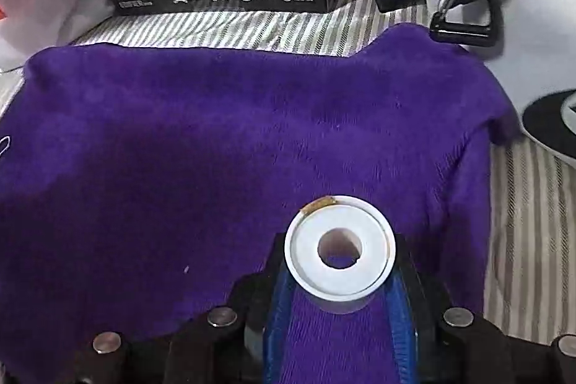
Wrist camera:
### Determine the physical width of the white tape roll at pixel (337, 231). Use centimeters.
3.0 cm

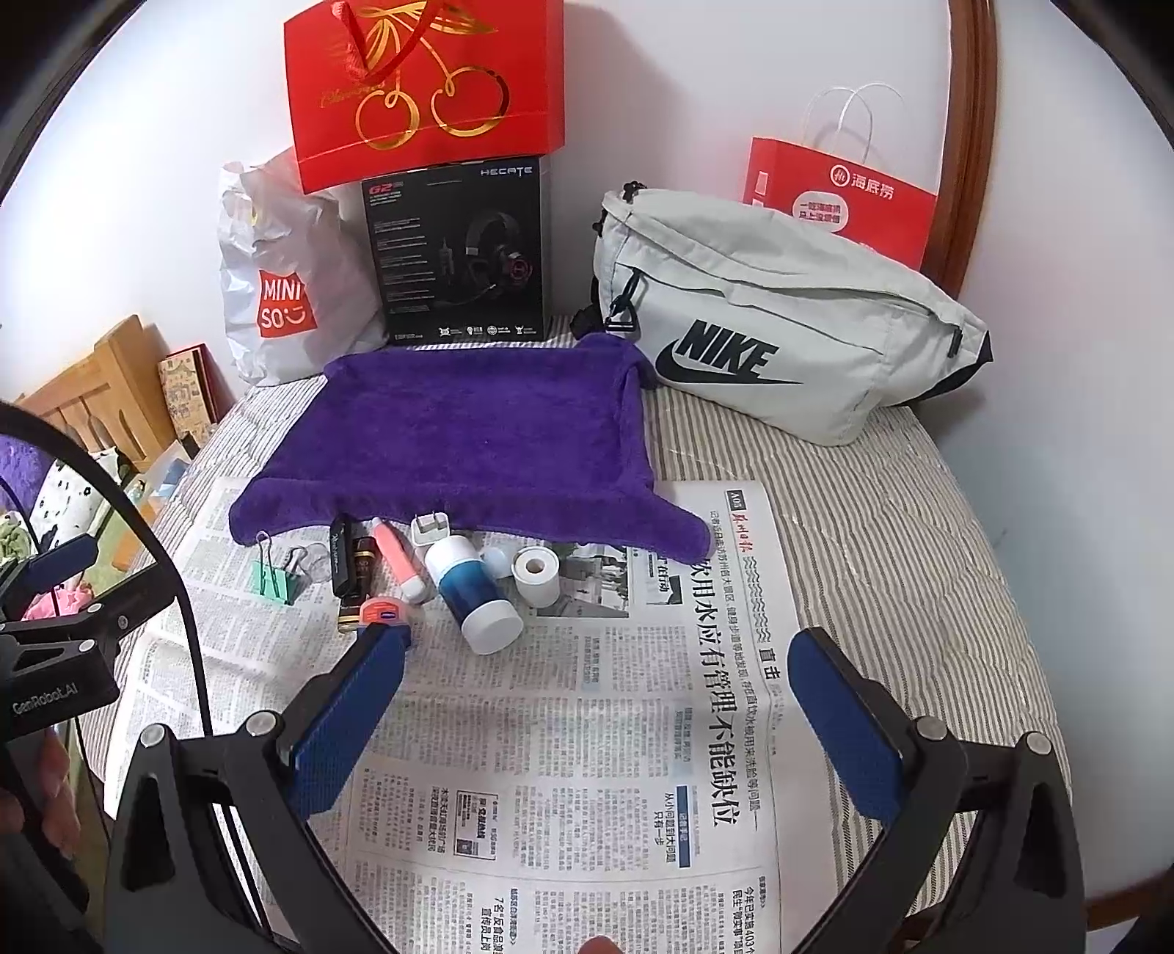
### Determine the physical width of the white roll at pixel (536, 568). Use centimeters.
2.7 cm

